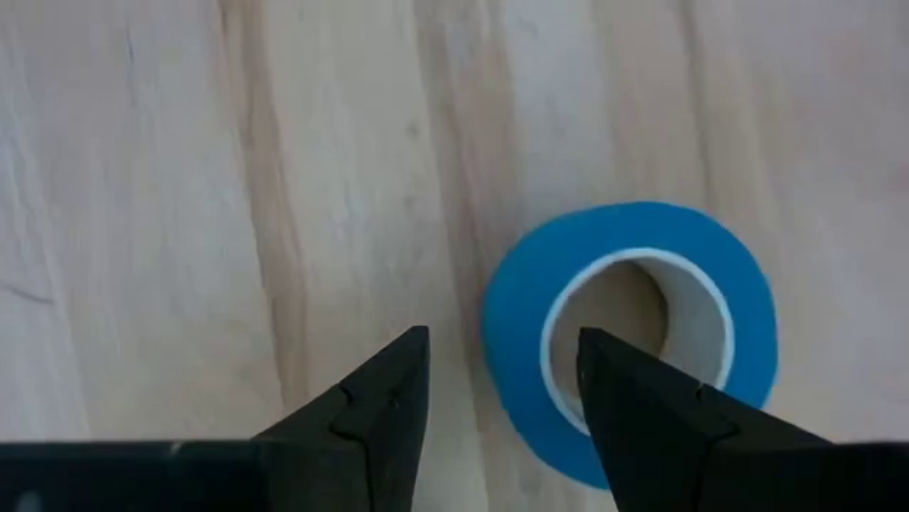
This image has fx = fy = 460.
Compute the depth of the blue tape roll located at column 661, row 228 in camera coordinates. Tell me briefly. Depth: 0.101 m.
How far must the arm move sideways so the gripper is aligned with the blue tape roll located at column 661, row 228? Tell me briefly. 0.034 m right or so.
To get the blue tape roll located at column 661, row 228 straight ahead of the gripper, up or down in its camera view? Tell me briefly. Move up in the image.
